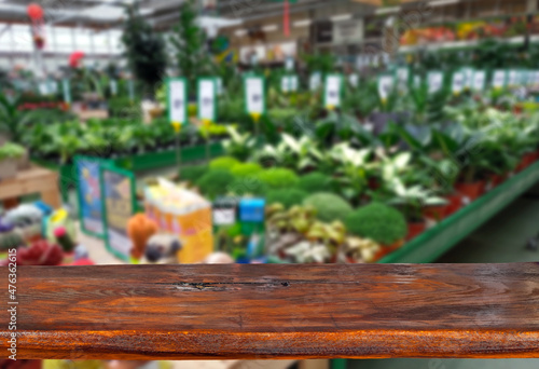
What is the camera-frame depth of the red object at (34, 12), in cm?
636.7
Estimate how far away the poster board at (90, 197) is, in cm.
200.0
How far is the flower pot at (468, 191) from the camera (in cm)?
264.1
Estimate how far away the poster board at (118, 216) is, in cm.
177.4
